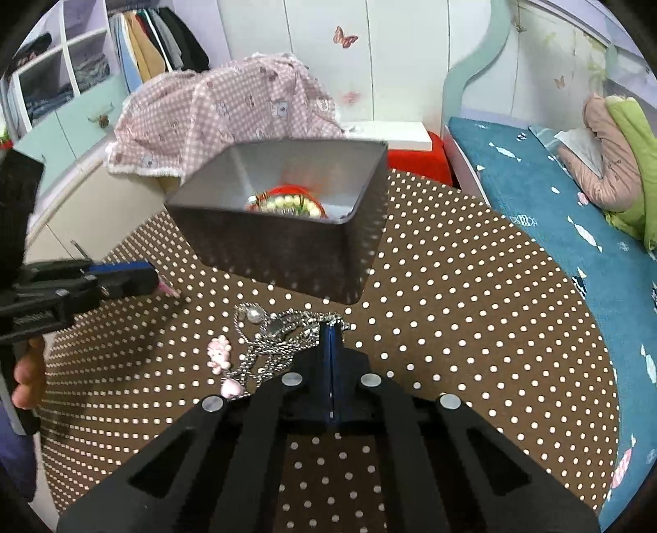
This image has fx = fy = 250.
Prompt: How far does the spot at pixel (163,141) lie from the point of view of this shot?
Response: 66.9 centimetres.

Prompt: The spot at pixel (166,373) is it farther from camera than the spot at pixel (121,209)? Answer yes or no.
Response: No.

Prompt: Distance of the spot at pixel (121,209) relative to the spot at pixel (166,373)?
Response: 90.3 centimetres.

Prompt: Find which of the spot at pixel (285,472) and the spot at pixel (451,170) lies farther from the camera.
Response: The spot at pixel (451,170).

